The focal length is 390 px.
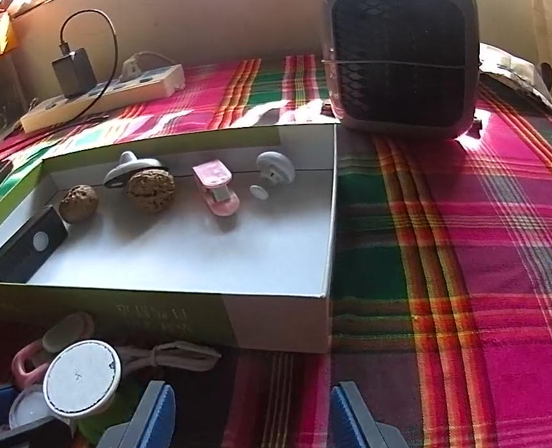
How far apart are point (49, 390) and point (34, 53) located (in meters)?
0.716

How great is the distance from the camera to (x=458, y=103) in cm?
25.6

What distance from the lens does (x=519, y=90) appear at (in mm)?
371

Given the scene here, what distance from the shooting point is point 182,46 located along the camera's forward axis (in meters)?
0.588

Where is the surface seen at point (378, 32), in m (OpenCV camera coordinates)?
(0.073, -0.138, 0.249)

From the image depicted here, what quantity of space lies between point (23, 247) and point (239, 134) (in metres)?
0.159

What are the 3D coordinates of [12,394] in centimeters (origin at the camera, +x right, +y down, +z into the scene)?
(-12.0, 7.3, 13.6)

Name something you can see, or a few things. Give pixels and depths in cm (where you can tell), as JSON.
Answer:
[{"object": "white cable", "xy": [175, 359]}, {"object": "disc", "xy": [82, 378], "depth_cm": 12.2}]

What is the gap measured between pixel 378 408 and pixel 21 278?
0.713 feet

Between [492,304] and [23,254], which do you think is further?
[23,254]

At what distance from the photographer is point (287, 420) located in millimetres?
134

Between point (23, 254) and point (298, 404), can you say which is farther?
point (23, 254)

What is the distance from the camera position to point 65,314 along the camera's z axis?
167mm

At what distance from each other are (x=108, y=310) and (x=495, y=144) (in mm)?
305

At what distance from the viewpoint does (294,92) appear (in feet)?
1.363

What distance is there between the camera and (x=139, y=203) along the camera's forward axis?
9.40 inches

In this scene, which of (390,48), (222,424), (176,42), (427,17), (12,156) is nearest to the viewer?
(222,424)

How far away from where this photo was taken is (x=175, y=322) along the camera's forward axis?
154 millimetres
